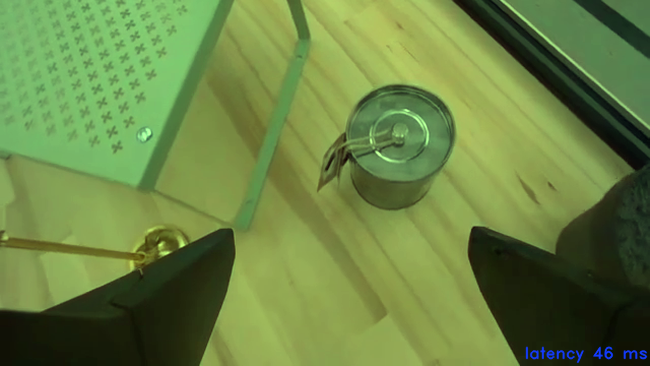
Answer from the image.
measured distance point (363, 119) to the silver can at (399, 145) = 1.3 in.
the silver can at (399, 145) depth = 9.2 in.
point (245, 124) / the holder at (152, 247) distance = 6.0 in.
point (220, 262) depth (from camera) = 3.7 in.
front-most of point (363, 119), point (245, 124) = Point (363, 119).
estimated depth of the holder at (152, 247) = 12.4 in.
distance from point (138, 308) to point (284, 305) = 9.8 in.
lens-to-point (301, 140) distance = 13.3 in.
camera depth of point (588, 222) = 8.8 in.
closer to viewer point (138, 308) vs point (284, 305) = Point (138, 308).
